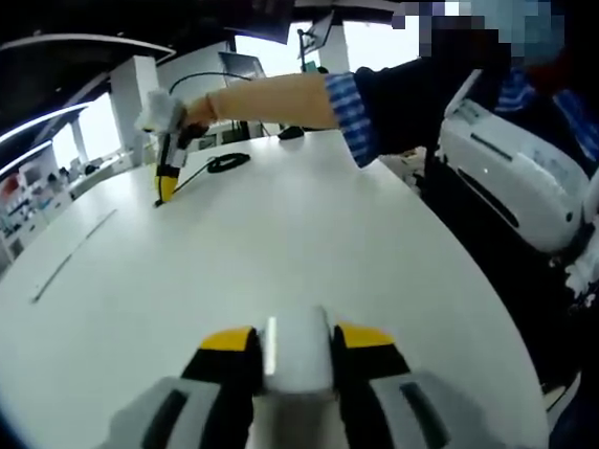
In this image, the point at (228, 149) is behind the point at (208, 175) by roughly 8.9 in.
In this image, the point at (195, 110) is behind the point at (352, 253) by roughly 5.6 in.
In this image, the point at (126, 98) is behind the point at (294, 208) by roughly 100.0 in.
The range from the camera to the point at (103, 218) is 13.5 in.
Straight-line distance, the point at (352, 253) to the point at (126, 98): 197.6 in.
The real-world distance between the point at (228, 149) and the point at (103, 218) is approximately 17.8 in.
